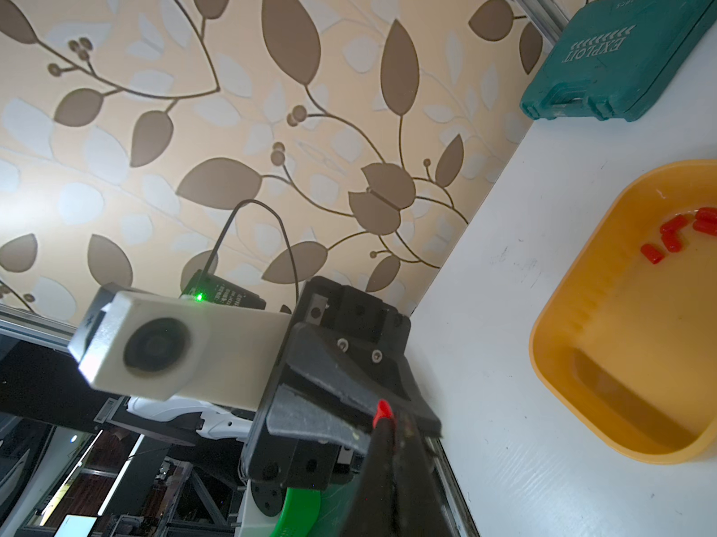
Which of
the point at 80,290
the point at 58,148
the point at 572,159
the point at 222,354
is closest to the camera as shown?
the point at 222,354

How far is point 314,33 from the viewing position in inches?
21.59

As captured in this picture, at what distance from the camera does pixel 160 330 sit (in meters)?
0.14

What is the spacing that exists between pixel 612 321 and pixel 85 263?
88.6cm

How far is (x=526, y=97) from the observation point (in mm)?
545

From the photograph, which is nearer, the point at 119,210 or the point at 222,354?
the point at 222,354

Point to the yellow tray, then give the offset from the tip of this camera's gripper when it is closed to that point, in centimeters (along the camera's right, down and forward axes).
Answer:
(557,372), offset (20.9, 5.8, 21.6)

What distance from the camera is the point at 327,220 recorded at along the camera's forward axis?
67.5 centimetres

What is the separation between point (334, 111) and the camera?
0.60 m

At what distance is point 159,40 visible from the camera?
1.741ft

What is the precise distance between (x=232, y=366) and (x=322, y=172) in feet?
1.72

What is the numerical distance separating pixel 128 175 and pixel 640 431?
0.82m

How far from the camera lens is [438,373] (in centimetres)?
54.4

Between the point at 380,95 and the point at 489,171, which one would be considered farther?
the point at 489,171

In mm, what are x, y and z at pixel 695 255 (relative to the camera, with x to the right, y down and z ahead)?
(336, -11, 265)

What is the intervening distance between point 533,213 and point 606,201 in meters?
0.12

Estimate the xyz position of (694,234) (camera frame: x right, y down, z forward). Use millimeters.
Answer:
(343, -32, 272)

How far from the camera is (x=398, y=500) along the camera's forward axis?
2.53 inches
